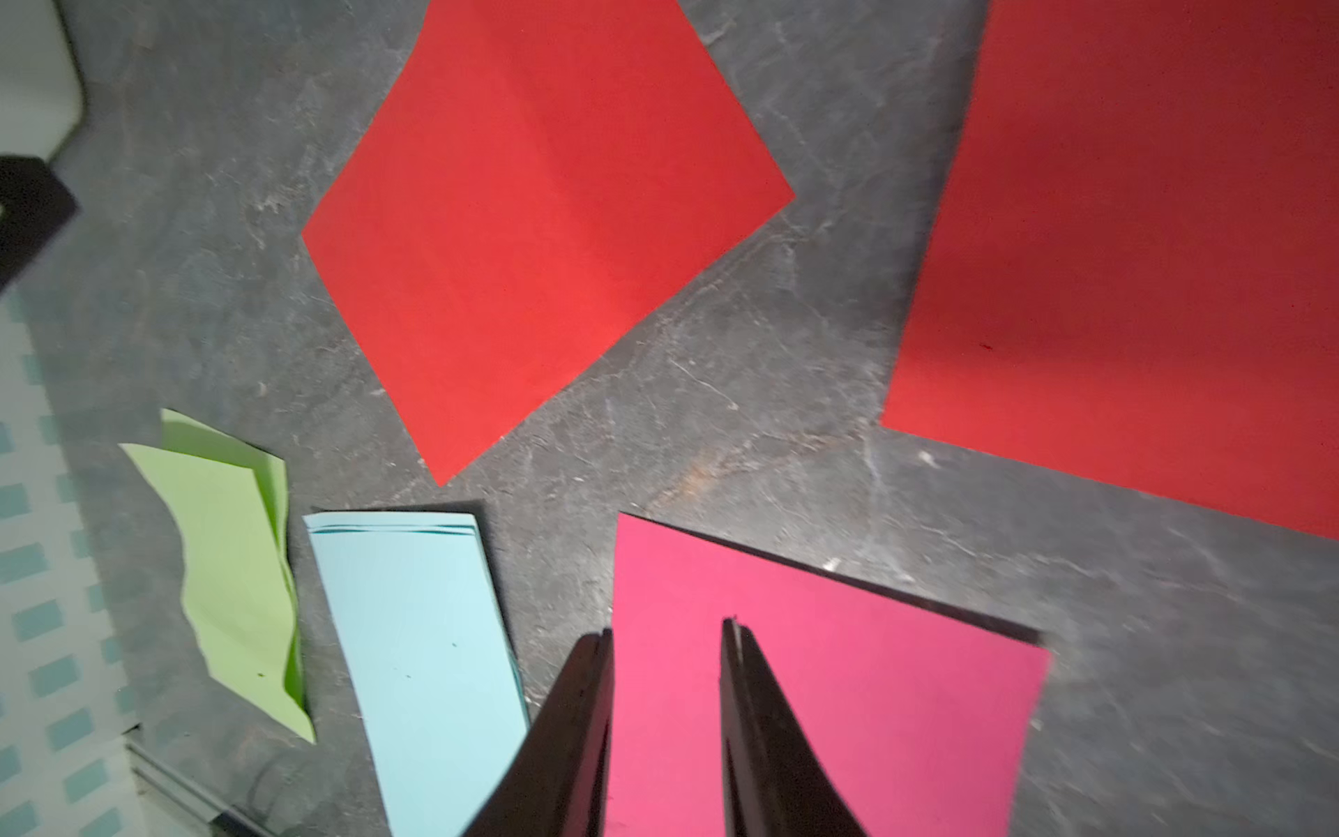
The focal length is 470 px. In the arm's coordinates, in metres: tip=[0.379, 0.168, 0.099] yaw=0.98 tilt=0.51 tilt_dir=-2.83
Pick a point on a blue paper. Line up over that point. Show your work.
Blue paper: pixel (402, 565)
Where the gripper would land: (757, 516)
Offset right in the image ≈ -0.198 m
Offset up in the image ≈ -0.059 m
Image right, in the arm's axes = (cos(yaw), sin(yaw)) = (cos(0.98), sin(0.98)) = (0.557, 0.830)
Image up, in the arm's axes = (-sin(yaw), cos(yaw)) = (-0.830, 0.557)
Move = offset right × image right + offset up × image up = -0.198 × (0.557, 0.830) + (-0.059) × (-0.830, 0.557) = (-0.061, -0.197) m
New position = tip + move = (0.379, 0.168) + (-0.061, -0.197) = (0.318, -0.029) m
Distance to move = √((-0.061)² + (-0.197)²) = 0.206 m
Lined up to begin with (within 0.02 m)? 0.206 ≥ 0.02, so no
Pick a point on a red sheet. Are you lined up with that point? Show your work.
Red sheet: pixel (1123, 335)
Where the gripper would land: (757, 516)
Offset right in the image ≈ 0.096 m
Offset up in the image ≈ 0.064 m
Image right, in the arm's axes = (cos(yaw), sin(yaw)) = (cos(0.98), sin(0.98)) = (0.557, 0.830)
Image up, in the arm's axes = (-sin(yaw), cos(yaw)) = (-0.830, 0.557)
Move = offset right × image right + offset up × image up = 0.096 × (0.557, 0.830) + 0.064 × (-0.830, 0.557) = (0.000, 0.115) m
New position = tip + move = (0.379, 0.168) + (0.000, 0.115) = (0.379, 0.283) m
Distance to move = √(0.000² + 0.115²) = 0.115 m
Lined up (within 0.02 m)? 0.115 ≥ 0.02, so no
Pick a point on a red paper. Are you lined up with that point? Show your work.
Red paper: pixel (560, 169)
Where the gripper would land: (757, 516)
Offset right in the image ≈ -0.080 m
Offset up in the image ≈ 0.122 m
Image right, in the arm's axes = (cos(yaw), sin(yaw)) = (cos(0.98), sin(0.98)) = (0.557, 0.830)
Image up, in the arm's axes = (-sin(yaw), cos(yaw)) = (-0.830, 0.557)
Move = offset right × image right + offset up × image up = -0.080 × (0.557, 0.830) + 0.122 × (-0.830, 0.557) = (-0.146, 0.002) m
New position = tip + move = (0.379, 0.168) + (-0.146, 0.002) = (0.233, 0.170) m
Distance to move = √((-0.146)² + 0.002²) = 0.146 m
Lined up (within 0.02 m)? 0.146 ≥ 0.02, so no
